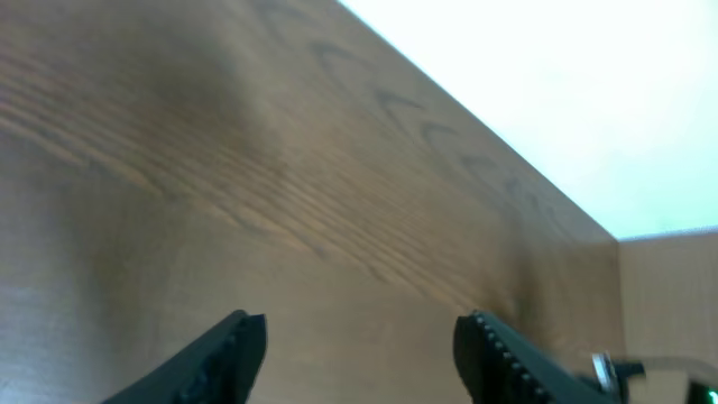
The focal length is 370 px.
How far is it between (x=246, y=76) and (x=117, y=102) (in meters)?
0.13

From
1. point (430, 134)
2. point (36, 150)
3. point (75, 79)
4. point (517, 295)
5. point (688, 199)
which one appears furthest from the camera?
point (688, 199)

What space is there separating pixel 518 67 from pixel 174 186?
0.50 m

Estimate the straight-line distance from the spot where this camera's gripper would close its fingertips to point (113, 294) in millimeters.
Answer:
273

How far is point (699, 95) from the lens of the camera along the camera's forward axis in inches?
21.17

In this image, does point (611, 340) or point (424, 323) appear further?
point (611, 340)

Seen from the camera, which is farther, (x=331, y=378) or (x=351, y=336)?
(x=351, y=336)

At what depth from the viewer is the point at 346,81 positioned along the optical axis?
0.48 meters

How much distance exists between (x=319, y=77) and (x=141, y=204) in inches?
10.01

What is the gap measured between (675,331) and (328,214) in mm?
930

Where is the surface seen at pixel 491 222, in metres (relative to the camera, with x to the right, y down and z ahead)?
(0.227, 0.035, 0.634)

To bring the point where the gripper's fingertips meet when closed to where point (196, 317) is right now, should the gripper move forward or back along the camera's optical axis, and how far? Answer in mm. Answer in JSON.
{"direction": "forward", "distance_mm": 222}

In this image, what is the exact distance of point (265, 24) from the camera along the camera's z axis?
0.42 meters

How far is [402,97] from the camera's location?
54.9 centimetres

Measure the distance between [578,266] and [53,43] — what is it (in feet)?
3.13

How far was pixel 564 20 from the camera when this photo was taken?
1.540 ft

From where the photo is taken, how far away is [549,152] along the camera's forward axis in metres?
0.71

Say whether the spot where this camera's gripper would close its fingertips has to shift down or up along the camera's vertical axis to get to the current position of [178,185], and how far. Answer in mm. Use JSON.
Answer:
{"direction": "up", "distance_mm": 49}

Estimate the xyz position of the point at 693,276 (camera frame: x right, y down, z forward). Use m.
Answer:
(0.793, 0.176, 0.860)

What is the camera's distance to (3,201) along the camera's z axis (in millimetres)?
255

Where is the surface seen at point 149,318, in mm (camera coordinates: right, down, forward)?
(-173, 94, 296)

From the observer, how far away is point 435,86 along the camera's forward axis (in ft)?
1.99

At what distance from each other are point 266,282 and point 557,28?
0.49m

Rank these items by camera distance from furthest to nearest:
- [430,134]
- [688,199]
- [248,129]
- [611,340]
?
[611,340], [688,199], [430,134], [248,129]

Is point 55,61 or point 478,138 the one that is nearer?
point 55,61

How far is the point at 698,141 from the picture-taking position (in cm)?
61.9

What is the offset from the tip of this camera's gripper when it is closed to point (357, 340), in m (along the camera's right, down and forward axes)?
(-0.004, 0.124, 0.320)
